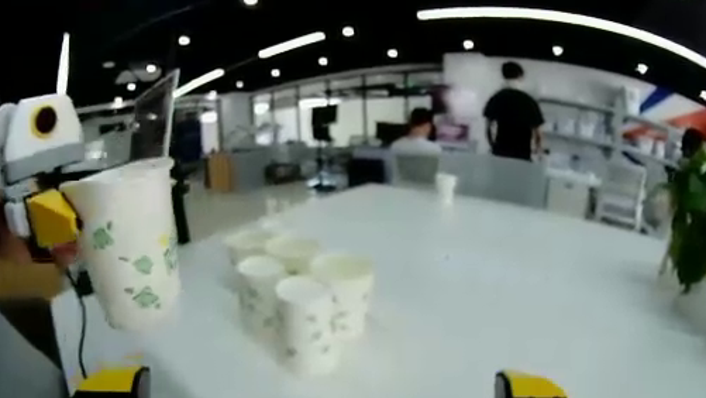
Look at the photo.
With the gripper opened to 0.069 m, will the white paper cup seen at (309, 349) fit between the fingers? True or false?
true
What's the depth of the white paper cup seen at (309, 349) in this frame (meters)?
0.270
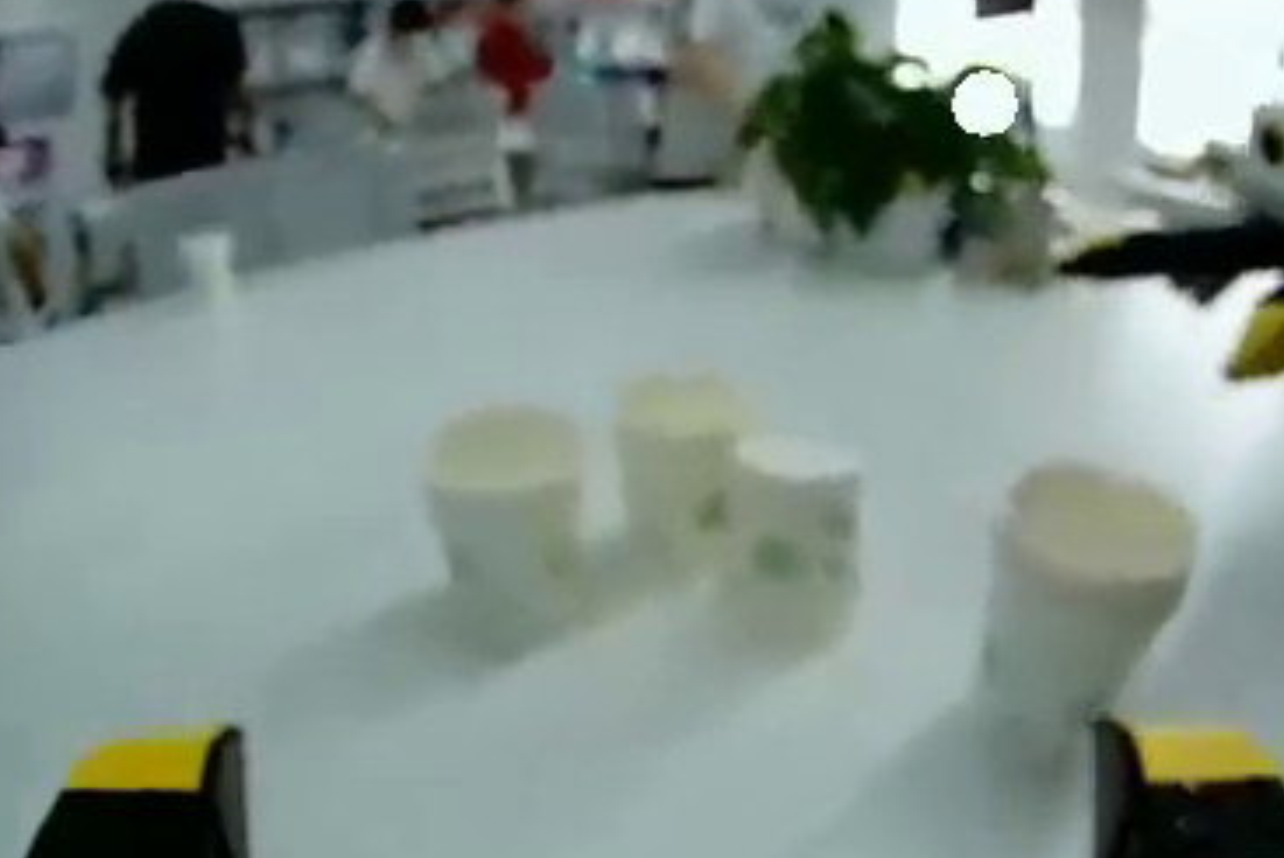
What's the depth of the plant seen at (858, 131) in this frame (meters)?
0.787
